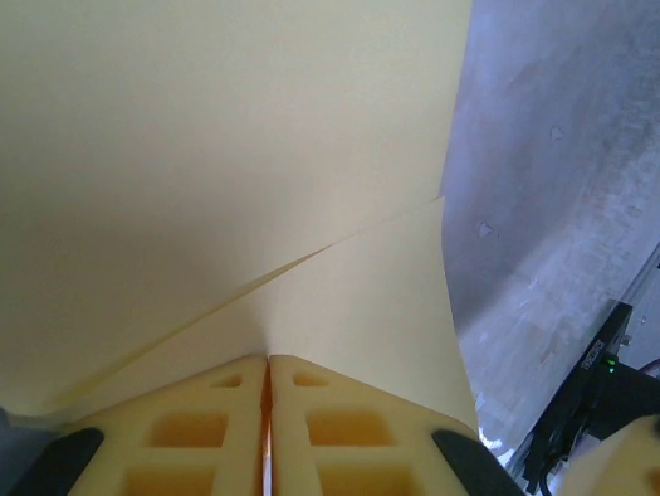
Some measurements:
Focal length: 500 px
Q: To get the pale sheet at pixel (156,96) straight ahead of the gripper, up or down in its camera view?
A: Up
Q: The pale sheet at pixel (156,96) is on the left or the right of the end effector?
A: Left
